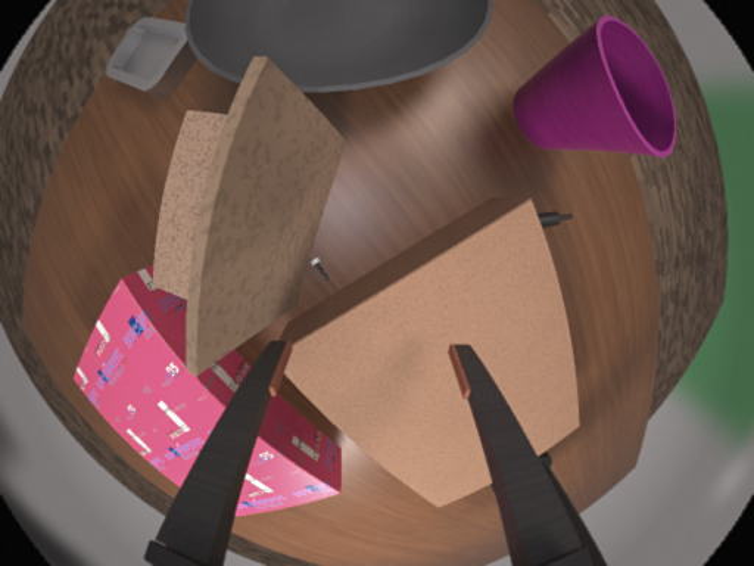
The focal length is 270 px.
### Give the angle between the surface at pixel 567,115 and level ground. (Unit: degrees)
~83°

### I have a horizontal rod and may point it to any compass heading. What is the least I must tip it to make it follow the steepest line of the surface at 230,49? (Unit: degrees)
~50°

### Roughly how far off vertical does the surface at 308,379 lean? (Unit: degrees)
~90°

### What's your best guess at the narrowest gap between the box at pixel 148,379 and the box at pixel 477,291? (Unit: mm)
~45 mm

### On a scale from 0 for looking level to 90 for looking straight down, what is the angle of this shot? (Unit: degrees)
~73°

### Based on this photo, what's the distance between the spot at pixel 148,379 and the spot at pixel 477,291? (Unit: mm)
~219 mm

